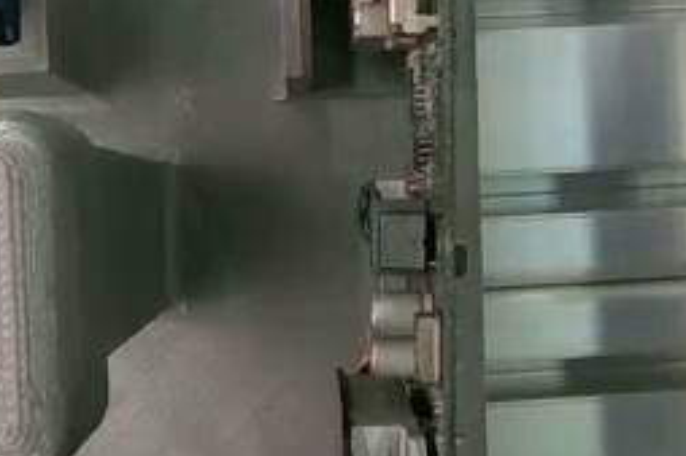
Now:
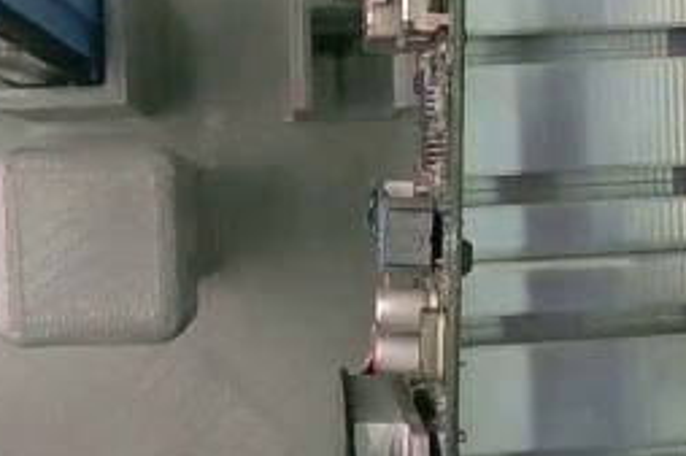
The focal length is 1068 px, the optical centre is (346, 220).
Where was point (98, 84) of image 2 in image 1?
[12, 44]
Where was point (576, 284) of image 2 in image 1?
[660, 316]
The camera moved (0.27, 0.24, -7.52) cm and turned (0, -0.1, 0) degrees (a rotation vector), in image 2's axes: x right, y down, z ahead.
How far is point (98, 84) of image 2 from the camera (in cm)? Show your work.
Match in image 1: (12, 44)
Lens distortion: small
With the camera's turn undone = (12, 44) rotated by (0, 0.1, 0) degrees = (14, 44)
Parallax in x = 14 − 98 = -84 px
Pixels from centre = 14 − 346 = -332 px
Depth = (focal length × move right − pixels from centre × move ahead) / parallax = (1068 × 0.27 − (-332) × (-7.52)) / (-84) = (288.36 − 2496.64) / (-84) = -2208.28 / (-84) = 26.3 cm
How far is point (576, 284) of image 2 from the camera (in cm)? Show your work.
Match in image 1: (660, 316)
Lens distortion: small
With the camera's turn undone = (660, 316) rotated by (0, 0.1, 0) degrees = (662, 316)
Parallax in x = 662 − 576 = 86 px
Pixels from centre = 662 − 346 = 316 px
Depth = (focal length × move right − pixels from centre × move ahead) / parallax = (1068 × 0.27 − 316 × (-7.52)) / 86 = (288.36 − (-2376.32)) / 86 = 2664.68 / 86 = 31.0 cm
